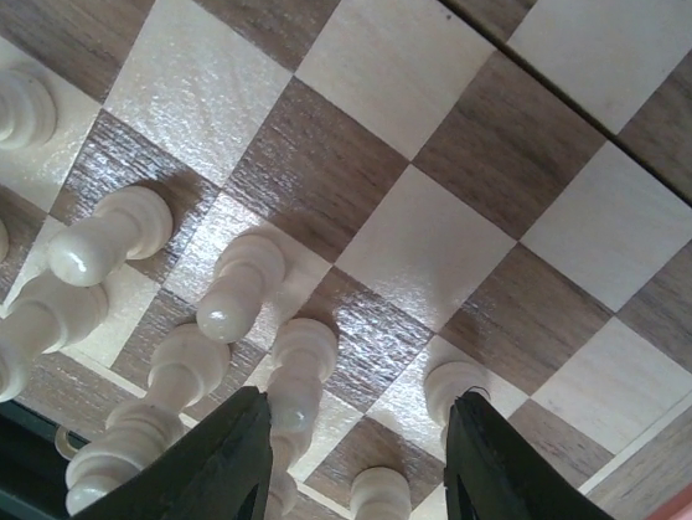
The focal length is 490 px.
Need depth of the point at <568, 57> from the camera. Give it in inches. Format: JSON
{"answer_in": 3.7}
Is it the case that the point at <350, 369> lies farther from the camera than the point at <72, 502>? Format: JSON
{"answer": true}
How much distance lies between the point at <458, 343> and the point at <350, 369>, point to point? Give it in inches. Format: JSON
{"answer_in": 1.1}
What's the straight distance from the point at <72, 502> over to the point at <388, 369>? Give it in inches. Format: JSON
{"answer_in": 2.8}
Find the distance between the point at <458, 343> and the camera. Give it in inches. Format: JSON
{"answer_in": 4.7}
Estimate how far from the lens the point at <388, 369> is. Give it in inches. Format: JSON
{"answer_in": 4.9}
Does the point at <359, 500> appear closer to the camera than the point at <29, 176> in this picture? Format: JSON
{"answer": false}
